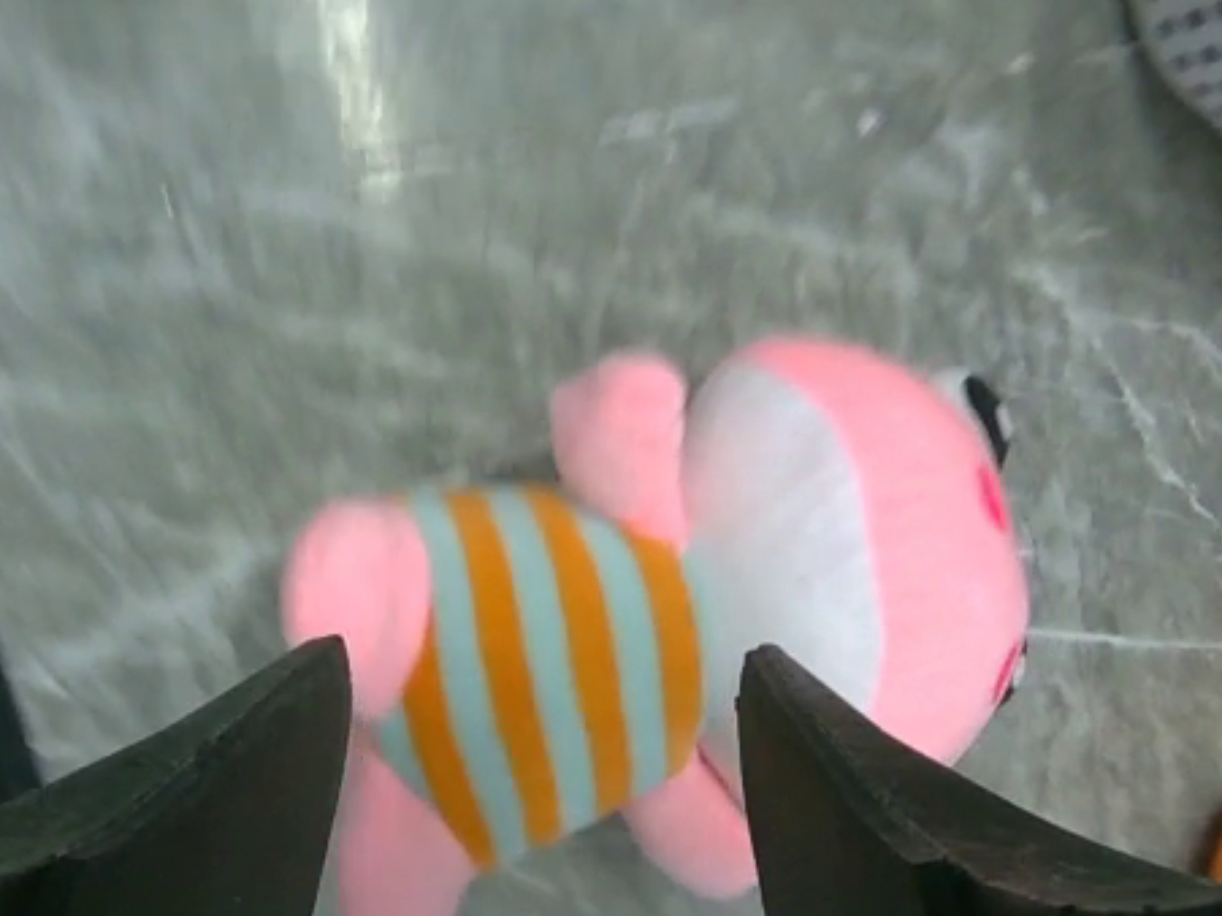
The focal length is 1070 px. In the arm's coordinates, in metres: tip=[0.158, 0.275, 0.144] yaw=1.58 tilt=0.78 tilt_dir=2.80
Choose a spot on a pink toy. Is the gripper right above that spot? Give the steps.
Pink toy: at (665, 605)
Going straight down, the gripper lands at: (439, 570)
Error right in the picture: about 0.049 m
Error up in the picture: about -0.010 m
Picture right, in the arm's axes = (cos(yaw), sin(yaw)) = (cos(1.58), sin(1.58)) = (-0.009, 1.000)
Picture up, in the arm's axes = (-sin(yaw), cos(yaw)) = (-1.000, -0.009)
Move = error right * picture right + error up * picture up = 0.049 * (-0.009, 1.000) + (-0.010) * (-1.000, -0.009) = (0.010, 0.049) m
Target = tip + move = (0.158, 0.275) + (0.010, 0.049) = (0.168, 0.324) m
Distance to move = sqrt(0.010^2 + 0.049^2) = 0.050 m
Lined up (within 0.02 m)? 0.050 >= 0.02, so no
